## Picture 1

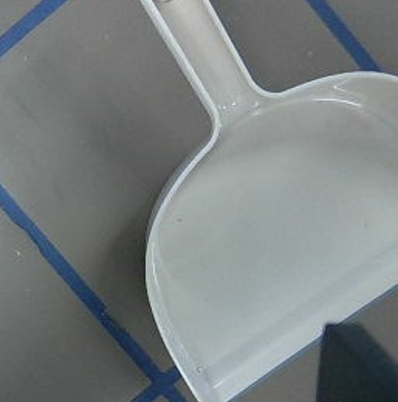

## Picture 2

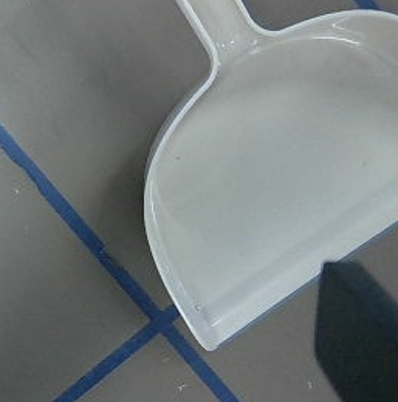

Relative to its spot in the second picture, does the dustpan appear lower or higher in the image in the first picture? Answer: lower
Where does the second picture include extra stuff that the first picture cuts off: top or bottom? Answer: bottom
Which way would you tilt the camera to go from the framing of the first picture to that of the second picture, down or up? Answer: down
